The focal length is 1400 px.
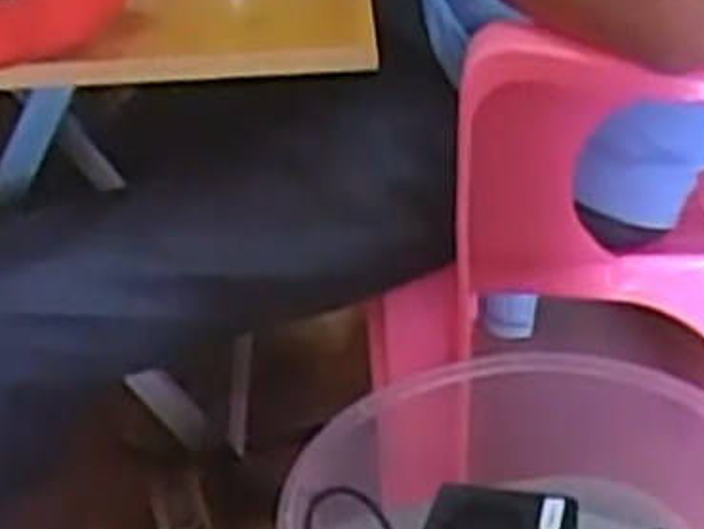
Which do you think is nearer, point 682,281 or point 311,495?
point 311,495

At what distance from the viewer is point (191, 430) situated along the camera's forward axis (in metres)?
1.263

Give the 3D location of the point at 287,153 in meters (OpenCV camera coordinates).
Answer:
(-0.044, -0.076, 0.964)

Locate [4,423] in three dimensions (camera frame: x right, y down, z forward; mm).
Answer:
(-248, 113, 1060)

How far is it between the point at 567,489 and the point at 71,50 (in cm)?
40.6

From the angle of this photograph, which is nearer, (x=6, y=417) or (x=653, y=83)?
(x=653, y=83)

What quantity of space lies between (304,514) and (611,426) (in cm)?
31.1

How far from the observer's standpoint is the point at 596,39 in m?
0.922

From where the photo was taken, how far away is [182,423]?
50.22 inches

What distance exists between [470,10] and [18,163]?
0.370m

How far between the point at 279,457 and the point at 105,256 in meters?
0.422

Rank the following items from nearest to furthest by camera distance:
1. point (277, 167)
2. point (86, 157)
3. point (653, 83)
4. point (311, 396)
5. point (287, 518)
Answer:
point (287, 518) → point (653, 83) → point (277, 167) → point (86, 157) → point (311, 396)

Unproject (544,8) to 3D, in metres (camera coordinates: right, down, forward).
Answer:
(0.124, -0.166, 0.892)

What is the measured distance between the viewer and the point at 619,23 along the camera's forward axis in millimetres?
907

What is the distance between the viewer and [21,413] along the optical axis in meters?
1.053

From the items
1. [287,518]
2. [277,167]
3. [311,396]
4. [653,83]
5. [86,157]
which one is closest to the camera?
[287,518]

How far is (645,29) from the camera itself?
0.914m

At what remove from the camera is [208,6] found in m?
1.054

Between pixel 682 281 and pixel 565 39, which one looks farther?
pixel 682 281

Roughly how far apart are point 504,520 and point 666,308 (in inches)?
14.78

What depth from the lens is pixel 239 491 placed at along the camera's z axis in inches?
48.86

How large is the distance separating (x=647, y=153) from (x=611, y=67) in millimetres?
128

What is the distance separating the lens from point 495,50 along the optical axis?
0.896 m
